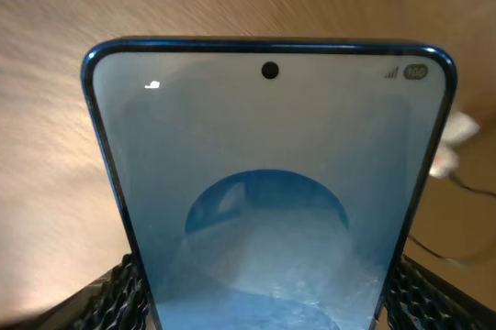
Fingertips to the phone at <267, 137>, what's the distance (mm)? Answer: 50 mm
